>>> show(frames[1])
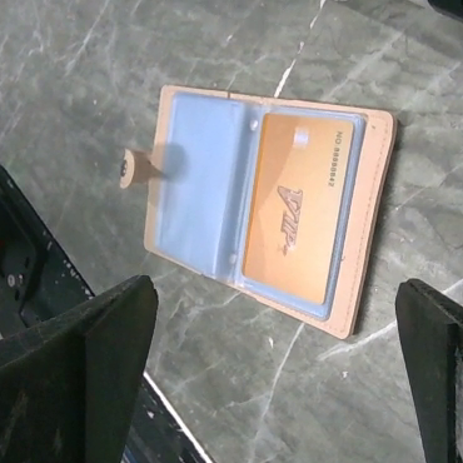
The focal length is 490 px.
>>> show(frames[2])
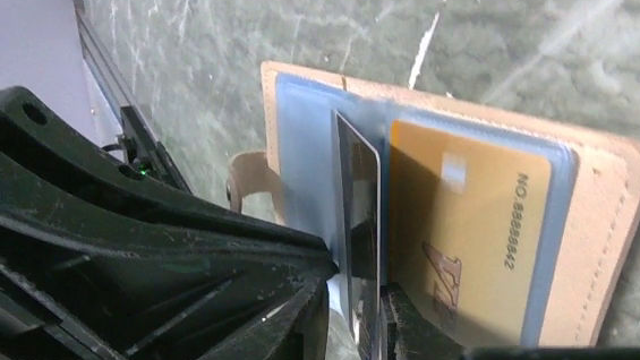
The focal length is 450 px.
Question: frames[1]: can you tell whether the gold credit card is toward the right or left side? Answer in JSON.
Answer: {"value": "right"}

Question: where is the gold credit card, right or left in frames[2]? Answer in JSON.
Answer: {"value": "right"}

